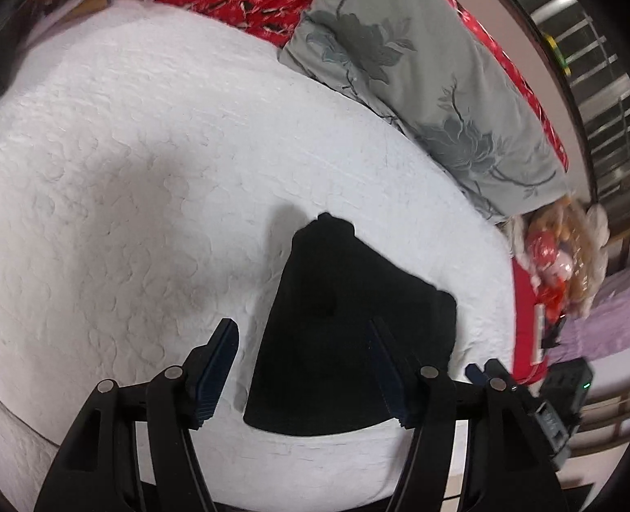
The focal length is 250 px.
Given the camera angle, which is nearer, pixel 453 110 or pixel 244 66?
pixel 244 66

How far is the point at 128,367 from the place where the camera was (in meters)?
0.114

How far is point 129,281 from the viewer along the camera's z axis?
5.10 inches

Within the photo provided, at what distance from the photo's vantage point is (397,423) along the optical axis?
0.217m

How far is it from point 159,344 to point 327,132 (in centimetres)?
27.5

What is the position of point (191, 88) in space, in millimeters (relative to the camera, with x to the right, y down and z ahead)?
(-127, -178, 198)

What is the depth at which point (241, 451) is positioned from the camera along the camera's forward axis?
138mm

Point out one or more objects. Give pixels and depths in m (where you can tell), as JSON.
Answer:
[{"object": "pillow", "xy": [428, 84], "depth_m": 0.293}, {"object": "pants", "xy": [346, 336]}, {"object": "bed", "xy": [130, 173], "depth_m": 0.146}]

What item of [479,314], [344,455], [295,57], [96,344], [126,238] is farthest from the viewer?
[479,314]

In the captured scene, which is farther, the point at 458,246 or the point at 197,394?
the point at 458,246

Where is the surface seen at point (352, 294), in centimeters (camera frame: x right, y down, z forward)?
(3.1, 3.2, 20.7)

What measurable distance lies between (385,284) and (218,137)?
207mm

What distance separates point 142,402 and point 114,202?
14.5cm

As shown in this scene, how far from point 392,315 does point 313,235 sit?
11.0 cm

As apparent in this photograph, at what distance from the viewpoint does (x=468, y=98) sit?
0.939ft

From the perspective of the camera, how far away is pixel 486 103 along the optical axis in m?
0.282

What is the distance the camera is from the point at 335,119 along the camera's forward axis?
0.297 m

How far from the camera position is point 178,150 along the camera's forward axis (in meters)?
0.173
